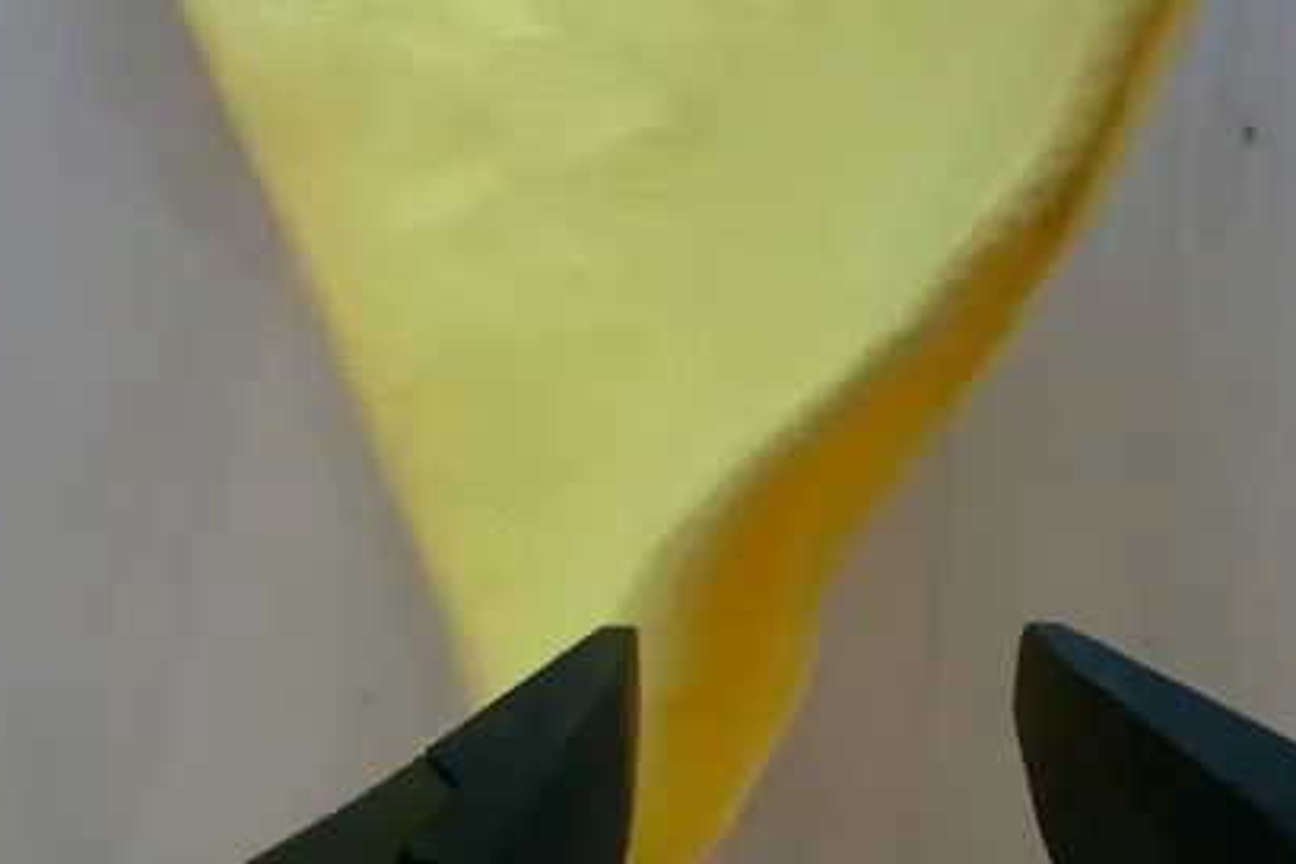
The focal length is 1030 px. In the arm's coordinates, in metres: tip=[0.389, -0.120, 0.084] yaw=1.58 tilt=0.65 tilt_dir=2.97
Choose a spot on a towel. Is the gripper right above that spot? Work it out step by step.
Towel: pixel (690, 783)
Where the gripper would land: (721, 742)
Offset right in the image ≈ -0.006 m
Offset up in the image ≈ -0.007 m
Image right, in the arm's axes = (cos(yaw), sin(yaw)) = (cos(1.58), sin(1.58)) = (-0.009, 1.000)
Image up, in the arm's axes = (-sin(yaw), cos(yaw)) = (-1.000, -0.009)
Move = offset right × image right + offset up × image up = -0.006 × (-0.009, 1.000) + (-0.007) × (-1.000, -0.009) = (0.007, -0.006) m
New position = tip + move = (0.389, -0.120) + (0.007, -0.006) = (0.396, -0.126) m
Distance to move = √(0.007² + (-0.006)²) = 0.009 m
Lined up (within 0.02 m)? 0.009 < 0.02, so yes
